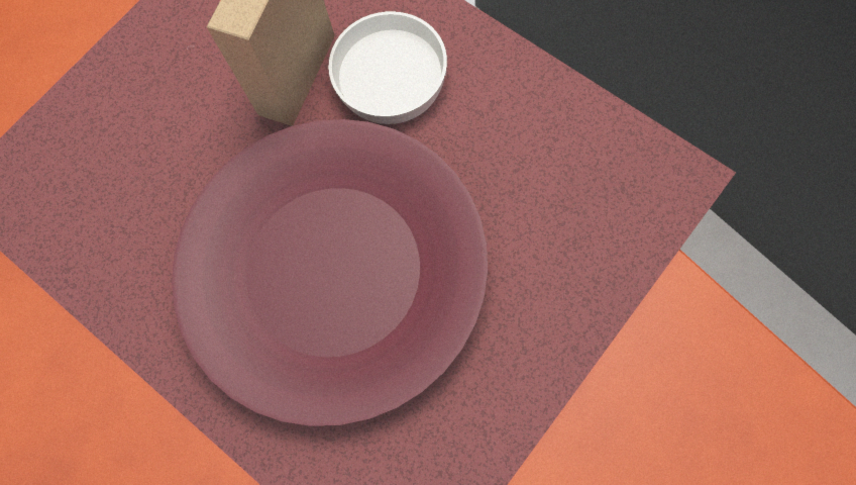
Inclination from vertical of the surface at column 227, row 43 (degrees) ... 0 degrees
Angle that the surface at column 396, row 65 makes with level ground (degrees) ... 0 degrees
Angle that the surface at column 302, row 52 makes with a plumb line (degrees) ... 0 degrees
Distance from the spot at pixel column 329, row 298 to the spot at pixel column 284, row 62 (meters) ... 0.142m
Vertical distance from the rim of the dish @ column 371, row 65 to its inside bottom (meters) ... 0.014m
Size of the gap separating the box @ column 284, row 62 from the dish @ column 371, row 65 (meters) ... 0.009m
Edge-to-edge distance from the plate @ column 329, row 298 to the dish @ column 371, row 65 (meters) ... 0.006m
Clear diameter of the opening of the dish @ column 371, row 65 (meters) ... 0.072m
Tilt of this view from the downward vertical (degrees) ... 18 degrees
